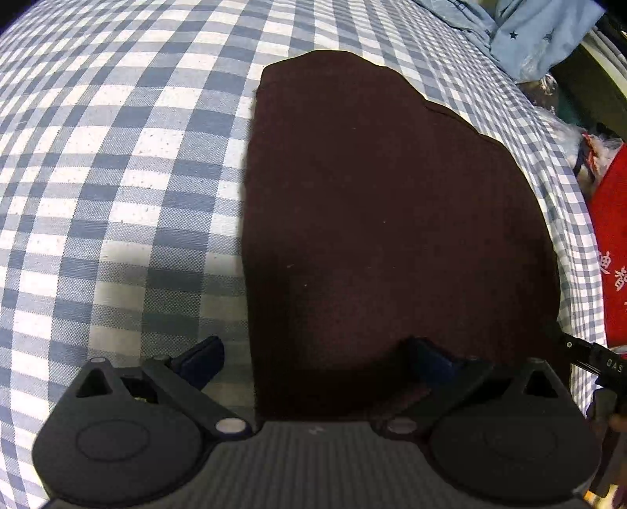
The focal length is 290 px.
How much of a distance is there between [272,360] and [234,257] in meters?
0.06

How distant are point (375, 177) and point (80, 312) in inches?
7.76

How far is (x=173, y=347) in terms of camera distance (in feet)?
0.45

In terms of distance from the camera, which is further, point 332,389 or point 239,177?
point 239,177

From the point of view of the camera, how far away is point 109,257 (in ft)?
0.43

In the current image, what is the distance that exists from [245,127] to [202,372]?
0.16m

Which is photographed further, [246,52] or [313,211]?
[246,52]

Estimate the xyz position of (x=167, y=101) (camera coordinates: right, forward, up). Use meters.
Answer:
(-0.112, 0.167, 0.124)

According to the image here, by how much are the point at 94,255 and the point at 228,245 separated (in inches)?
3.17

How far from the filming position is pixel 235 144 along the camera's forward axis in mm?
180

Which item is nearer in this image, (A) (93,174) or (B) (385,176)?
(A) (93,174)

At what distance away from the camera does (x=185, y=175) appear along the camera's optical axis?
16.0 centimetres

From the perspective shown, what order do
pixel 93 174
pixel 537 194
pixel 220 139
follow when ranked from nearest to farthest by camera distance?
pixel 93 174 → pixel 220 139 → pixel 537 194

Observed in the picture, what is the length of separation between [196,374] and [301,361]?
0.170ft

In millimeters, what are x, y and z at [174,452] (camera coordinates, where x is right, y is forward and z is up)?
(-30, 47, -38)

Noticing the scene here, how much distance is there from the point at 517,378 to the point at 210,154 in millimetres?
198

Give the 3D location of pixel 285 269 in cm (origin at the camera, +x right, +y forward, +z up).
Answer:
(-1.7, 15.2, 0.0)

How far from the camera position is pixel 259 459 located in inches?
1.93

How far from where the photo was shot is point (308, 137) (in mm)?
178

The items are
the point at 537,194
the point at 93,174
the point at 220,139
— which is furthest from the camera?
the point at 537,194

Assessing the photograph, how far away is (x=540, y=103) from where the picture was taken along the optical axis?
66.6 centimetres

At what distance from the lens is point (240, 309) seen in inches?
6.05

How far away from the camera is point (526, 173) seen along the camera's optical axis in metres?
0.38
